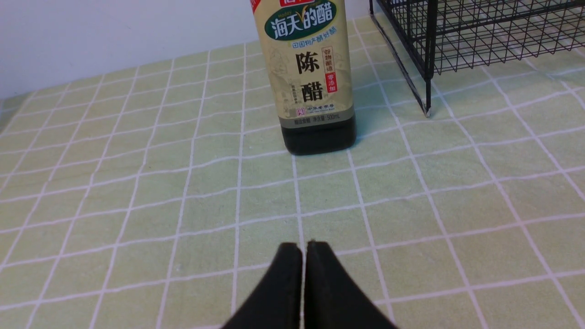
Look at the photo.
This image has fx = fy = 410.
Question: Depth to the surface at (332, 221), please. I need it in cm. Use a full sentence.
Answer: From where the picture was taken, the surface at (332, 221) is about 30.6 centimetres away.

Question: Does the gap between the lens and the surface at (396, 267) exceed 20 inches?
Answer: nope

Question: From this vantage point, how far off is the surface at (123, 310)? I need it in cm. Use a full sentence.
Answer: The camera is separated from the surface at (123, 310) by 27.7 centimetres.

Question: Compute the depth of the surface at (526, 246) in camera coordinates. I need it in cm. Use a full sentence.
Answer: The surface at (526, 246) appears at a camera distance of 26.4 centimetres.

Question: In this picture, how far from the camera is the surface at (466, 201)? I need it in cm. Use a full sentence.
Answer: The camera is separated from the surface at (466, 201) by 29.9 centimetres.

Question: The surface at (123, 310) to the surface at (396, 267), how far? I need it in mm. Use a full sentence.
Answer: Measured in 3D, the distance from the surface at (123, 310) to the surface at (396, 267) is 182 millimetres.

